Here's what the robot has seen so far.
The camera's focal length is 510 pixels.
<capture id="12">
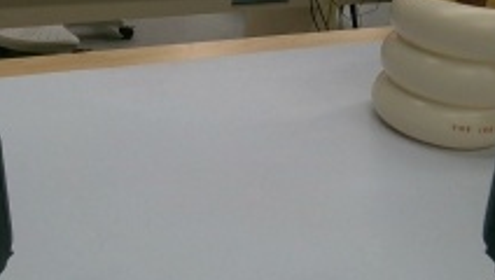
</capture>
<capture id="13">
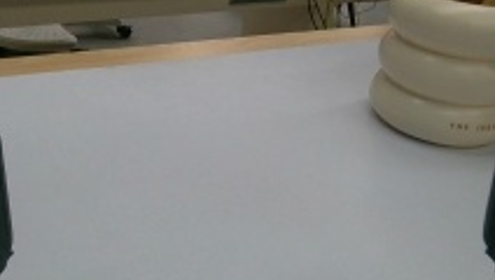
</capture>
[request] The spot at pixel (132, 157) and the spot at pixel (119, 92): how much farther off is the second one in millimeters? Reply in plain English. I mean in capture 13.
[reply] Close to 77 millimeters.
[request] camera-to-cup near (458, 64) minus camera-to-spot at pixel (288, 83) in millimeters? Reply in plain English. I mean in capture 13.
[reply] Something like -102 millimeters.
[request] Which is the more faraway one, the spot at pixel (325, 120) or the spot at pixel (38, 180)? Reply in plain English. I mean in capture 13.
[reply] It would be the spot at pixel (325, 120).
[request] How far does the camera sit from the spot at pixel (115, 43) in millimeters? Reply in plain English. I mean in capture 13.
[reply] Looks like 2072 millimeters.
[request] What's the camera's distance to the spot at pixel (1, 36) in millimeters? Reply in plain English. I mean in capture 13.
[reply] Close to 1758 millimeters.
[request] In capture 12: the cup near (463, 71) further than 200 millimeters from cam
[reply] Yes.
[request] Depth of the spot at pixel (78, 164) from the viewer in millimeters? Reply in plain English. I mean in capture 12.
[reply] Close to 309 millimeters.
